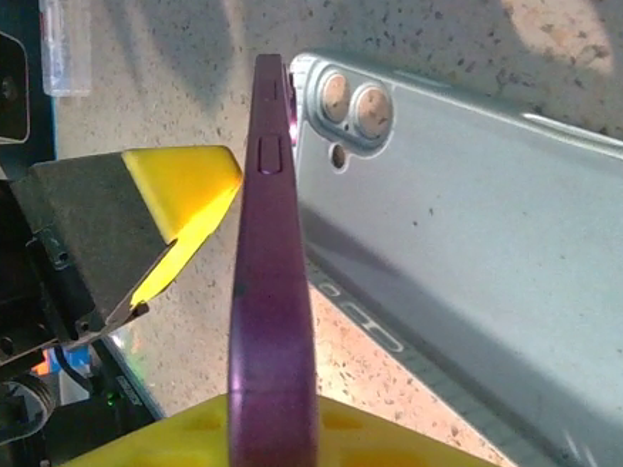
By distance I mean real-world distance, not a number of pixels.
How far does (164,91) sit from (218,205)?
0.13 meters

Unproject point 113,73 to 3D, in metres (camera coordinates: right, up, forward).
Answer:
(-0.138, 0.112, 0.374)

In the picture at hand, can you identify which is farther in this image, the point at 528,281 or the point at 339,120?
the point at 339,120

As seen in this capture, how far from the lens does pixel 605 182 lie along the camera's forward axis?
0.380 feet

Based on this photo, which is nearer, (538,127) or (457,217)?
(538,127)

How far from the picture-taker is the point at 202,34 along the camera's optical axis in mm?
253

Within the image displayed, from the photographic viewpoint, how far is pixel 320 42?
0.603 ft

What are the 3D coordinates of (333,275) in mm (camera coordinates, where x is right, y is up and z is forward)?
(7, -14, 192)

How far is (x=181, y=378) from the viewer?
1.073ft

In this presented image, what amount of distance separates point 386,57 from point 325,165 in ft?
0.14

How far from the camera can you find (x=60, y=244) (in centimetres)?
18.6

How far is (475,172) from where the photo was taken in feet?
0.46

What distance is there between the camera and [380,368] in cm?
17.9

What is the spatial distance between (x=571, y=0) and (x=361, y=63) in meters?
0.07

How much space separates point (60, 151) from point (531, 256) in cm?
52.2

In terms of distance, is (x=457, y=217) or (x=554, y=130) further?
(x=457, y=217)

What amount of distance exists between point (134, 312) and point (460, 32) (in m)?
0.15

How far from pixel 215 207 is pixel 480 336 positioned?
97mm

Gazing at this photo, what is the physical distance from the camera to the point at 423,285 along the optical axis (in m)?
0.16

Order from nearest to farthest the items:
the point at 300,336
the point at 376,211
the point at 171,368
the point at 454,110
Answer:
the point at 300,336 → the point at 454,110 → the point at 376,211 → the point at 171,368

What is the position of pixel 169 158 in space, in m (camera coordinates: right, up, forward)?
(-0.049, 0.026, 0.187)

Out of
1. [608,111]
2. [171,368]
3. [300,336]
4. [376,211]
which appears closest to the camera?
[300,336]

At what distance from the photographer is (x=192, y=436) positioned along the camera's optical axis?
7.6 centimetres
